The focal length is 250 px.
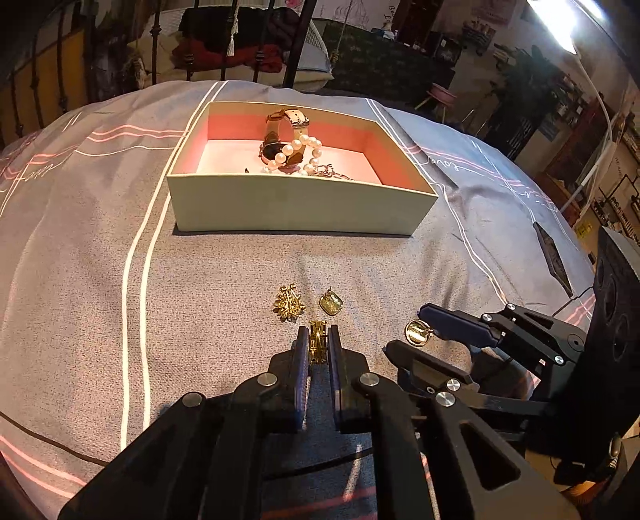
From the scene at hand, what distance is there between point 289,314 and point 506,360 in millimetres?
170

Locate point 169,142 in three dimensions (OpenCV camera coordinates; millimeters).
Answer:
(-170, -144, 213)

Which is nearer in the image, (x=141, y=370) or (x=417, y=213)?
(x=141, y=370)

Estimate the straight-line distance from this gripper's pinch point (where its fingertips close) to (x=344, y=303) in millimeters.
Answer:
31

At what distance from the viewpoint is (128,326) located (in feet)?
0.345

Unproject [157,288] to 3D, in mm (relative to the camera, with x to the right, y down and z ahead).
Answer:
(-97, 11, 124)

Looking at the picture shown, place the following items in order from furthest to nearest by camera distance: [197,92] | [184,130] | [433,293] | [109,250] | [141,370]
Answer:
[197,92], [184,130], [433,293], [109,250], [141,370]

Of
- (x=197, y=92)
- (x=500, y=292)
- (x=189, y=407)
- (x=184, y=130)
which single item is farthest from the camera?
(x=197, y=92)

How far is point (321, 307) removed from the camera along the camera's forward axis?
0.147 metres

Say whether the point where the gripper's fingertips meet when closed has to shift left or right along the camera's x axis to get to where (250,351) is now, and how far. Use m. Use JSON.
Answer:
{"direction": "left", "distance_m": 0.037}

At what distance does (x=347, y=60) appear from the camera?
1.661 metres

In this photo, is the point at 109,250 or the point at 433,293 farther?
the point at 433,293

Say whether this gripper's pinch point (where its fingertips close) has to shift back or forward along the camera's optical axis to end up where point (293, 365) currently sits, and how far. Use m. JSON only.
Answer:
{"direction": "back", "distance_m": 0.041}

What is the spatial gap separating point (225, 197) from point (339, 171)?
0.146m

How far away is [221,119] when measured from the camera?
21.5cm

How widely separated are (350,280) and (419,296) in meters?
0.055

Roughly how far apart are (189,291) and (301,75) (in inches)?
54.65

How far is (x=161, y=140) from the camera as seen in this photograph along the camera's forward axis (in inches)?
8.27

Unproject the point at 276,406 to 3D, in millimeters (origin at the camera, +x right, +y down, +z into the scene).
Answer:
(-14, 44, 70)

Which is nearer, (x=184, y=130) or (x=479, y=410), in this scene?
(x=479, y=410)

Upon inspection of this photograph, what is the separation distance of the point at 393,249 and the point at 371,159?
0.465ft

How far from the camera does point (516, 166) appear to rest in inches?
21.46

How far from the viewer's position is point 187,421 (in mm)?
55

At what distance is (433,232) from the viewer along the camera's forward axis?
0.215m

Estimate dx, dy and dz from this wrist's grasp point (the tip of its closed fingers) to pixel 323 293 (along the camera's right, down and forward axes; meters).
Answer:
(0.002, -0.020, 0.023)

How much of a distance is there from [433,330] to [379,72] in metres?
2.716

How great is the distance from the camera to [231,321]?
0.423 ft
